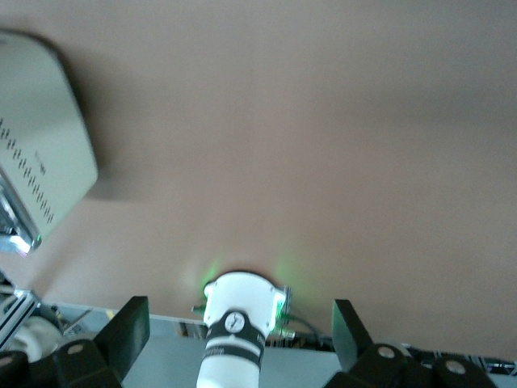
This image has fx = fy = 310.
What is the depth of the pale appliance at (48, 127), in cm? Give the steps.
Physical size ≈ 25.2 cm
Opposite edges: (48, 48), (48, 234)
Size in the image = 234 - 48 = 186 px
Depth = focal length · physical size / size in the image = 310 · 25.2 / 186 = 42.0 cm
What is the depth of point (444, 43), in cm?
36.8
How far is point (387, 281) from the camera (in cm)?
65.0
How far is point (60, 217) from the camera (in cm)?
45.9
